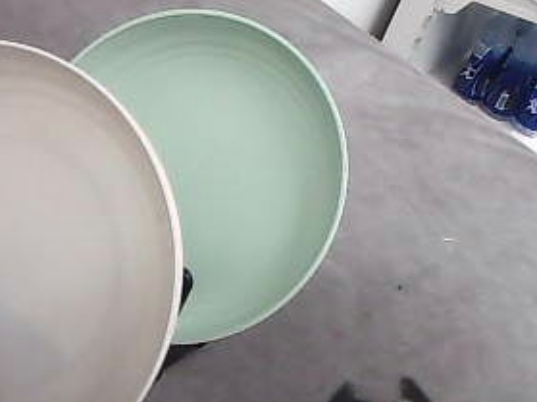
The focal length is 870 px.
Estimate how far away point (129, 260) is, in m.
0.401
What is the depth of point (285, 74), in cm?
54.1
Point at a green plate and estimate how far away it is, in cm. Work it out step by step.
Position in the image: (239, 114)
Opposite edges: (179, 10), (284, 303)
Span in the image = √((284 - 179)² + (303 - 10)²) = 311 px
Actual span ≈ 19.1 cm
Depth = focal length × actual span / span in the image = 870 × 19.1 / 311 = 53.4 cm
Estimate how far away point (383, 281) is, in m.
0.697
